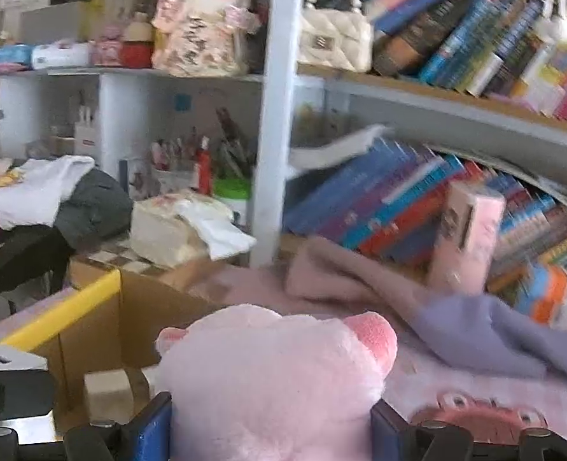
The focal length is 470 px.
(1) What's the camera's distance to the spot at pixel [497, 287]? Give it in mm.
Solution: The depth is 674 millimeters.
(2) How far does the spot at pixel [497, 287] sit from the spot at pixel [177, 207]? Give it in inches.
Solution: It comes to 19.1 inches.
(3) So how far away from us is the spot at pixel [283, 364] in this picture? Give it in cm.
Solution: Somewhere near 11.0 centimeters.
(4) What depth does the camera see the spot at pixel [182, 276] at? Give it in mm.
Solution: 654 millimeters, roughly.
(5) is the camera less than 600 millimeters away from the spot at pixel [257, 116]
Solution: no
